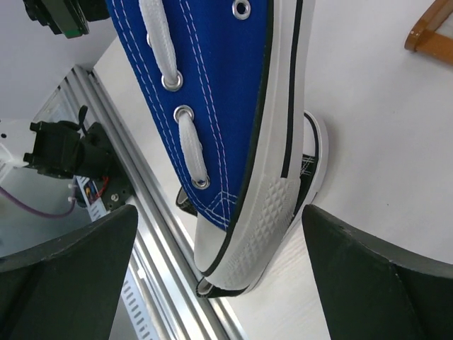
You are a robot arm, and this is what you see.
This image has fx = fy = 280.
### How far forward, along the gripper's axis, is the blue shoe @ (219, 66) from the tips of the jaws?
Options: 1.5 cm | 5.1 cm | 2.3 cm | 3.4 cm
3.4 cm

